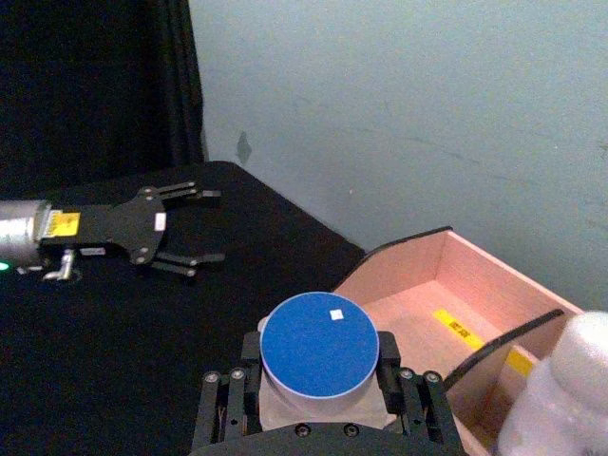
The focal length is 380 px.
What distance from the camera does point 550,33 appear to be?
0.285 meters

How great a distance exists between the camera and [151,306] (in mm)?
436

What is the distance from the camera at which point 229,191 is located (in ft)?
2.353

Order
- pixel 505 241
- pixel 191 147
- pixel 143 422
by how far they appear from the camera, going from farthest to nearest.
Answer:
pixel 191 147 → pixel 505 241 → pixel 143 422

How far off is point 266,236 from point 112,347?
26.5cm

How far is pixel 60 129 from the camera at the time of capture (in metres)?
0.814

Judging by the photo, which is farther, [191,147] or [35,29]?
[191,147]

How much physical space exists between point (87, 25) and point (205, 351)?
2.455ft

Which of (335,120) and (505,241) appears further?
(335,120)

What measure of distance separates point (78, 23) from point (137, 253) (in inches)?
27.54

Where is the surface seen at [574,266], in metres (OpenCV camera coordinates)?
(0.233, 0.033, 0.318)

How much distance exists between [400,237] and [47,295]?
0.441m

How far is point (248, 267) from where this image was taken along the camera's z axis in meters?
0.509

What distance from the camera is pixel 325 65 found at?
20.06 inches

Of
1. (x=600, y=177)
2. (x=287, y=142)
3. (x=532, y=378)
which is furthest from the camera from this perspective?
(x=287, y=142)

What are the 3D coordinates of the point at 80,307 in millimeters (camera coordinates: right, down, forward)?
(-258, 92, 432)

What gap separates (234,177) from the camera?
77.9cm

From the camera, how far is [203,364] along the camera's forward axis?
36.7cm

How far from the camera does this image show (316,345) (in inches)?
5.61

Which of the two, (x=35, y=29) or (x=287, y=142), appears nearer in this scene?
(x=287, y=142)

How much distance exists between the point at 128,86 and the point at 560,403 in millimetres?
946

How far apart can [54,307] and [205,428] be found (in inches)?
16.15

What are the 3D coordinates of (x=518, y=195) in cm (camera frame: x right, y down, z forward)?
(19.8, -3.0, 34.1)
